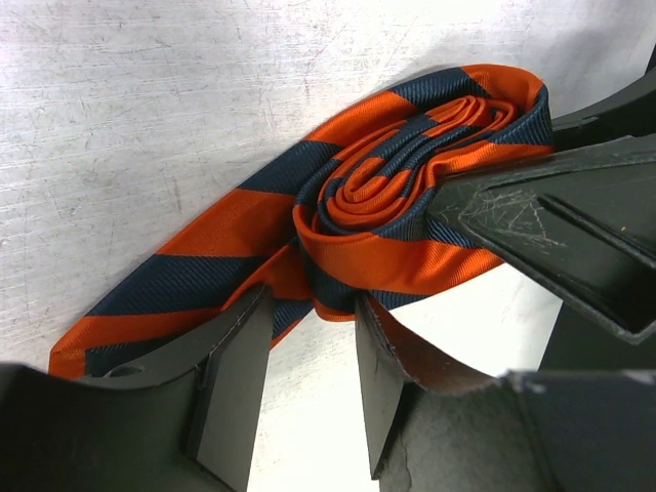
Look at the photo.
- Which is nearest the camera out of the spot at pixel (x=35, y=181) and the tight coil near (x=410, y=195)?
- The spot at pixel (x=35, y=181).
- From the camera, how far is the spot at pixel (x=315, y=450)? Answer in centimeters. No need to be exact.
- Roughly 22 cm.
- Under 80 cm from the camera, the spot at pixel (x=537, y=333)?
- Yes.
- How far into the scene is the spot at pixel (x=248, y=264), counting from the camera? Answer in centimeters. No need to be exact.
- Roughly 14 cm.
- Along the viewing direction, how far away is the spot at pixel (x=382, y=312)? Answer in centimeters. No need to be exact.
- Roughly 12 cm.
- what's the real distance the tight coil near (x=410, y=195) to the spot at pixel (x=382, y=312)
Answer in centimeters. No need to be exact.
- Roughly 4 cm.
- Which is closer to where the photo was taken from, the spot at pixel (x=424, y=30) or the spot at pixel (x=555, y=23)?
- The spot at pixel (x=424, y=30).
